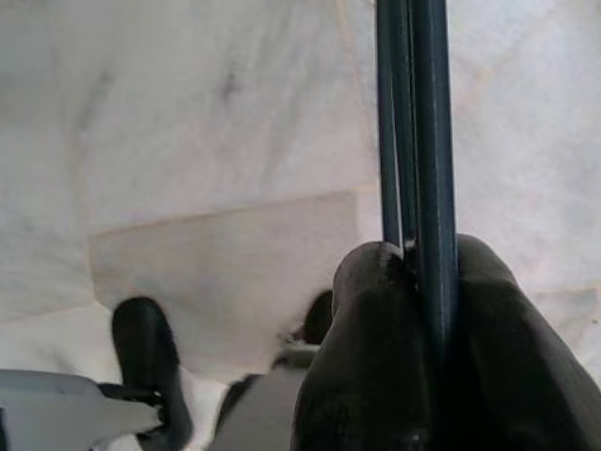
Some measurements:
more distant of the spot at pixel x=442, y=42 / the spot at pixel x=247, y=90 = The spot at pixel x=247, y=90
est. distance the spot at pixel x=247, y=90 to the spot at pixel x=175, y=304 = 28 centimeters
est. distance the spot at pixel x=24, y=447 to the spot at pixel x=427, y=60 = 41 centimeters
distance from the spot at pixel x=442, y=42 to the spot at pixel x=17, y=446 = 40 centimeters
